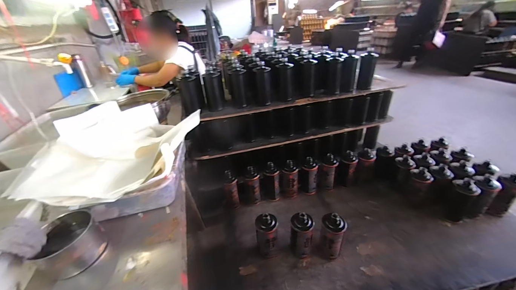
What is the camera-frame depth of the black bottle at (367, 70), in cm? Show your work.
Edges: (371, 51), (361, 90)
Physical span parallel to the image plane ≈ 21.4 cm
Span in pixels = √((371 - 361)² + (90 - 51)²) = 40 px
Focal length ≈ 220 px
Depth = focal length × physical span / span in pixels = 220 × 21.4 / 40 = 117.7 cm
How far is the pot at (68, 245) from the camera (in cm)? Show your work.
Edges: (39, 270), (95, 221)
Physical span parallel to the image plane ≈ 18.6 cm
Span in pixels = √((95 - 39)² + (270 - 221)²) = 74 px
Depth = focal length × physical span / span in pixels = 220 × 18.6 / 74 = 55.3 cm
